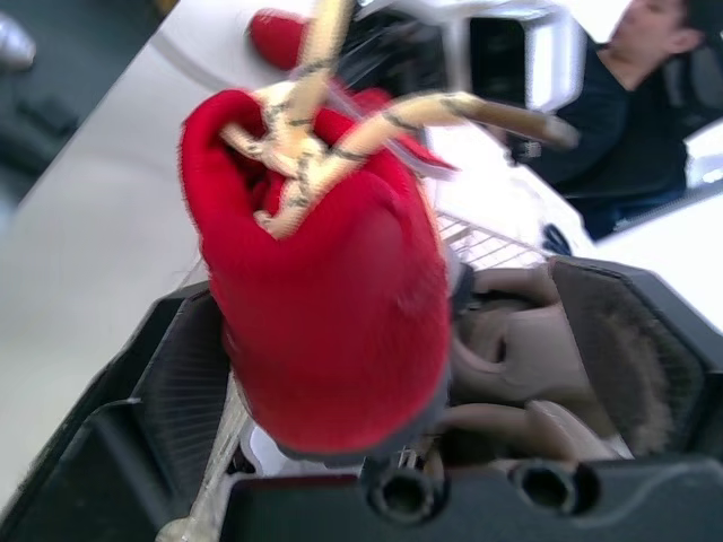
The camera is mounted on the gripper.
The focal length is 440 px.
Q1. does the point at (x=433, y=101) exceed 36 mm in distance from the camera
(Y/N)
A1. Y

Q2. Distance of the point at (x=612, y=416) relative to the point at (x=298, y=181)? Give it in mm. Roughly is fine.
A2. Roughly 67 mm.

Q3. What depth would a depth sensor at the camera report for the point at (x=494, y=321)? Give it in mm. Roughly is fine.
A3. Somewhere near 242 mm.

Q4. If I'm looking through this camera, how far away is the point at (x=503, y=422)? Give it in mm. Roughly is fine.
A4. Looks like 182 mm.

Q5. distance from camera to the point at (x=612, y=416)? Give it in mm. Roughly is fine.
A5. Its depth is about 76 mm.

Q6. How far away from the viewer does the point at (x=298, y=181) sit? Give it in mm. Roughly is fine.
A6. It's about 71 mm away.

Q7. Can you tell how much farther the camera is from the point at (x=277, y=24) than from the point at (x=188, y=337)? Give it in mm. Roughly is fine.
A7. That's about 409 mm.

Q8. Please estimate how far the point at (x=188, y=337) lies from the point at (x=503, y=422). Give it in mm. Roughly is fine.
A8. roughly 148 mm

